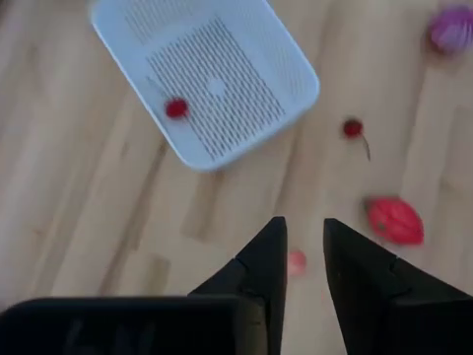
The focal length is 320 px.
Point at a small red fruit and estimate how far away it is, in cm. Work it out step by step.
Position in the image: (395, 221)
Edges: (369, 220), (421, 220)
Size in the image = 421 - 369 = 52 px
Real size ≈ 5.4 cm
Distance from the camera = focal length * real size / size in the image = 320 * 5.4 / 52 = 33.2 cm
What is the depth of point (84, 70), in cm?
36.7
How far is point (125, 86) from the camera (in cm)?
36.8
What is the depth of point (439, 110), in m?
0.392
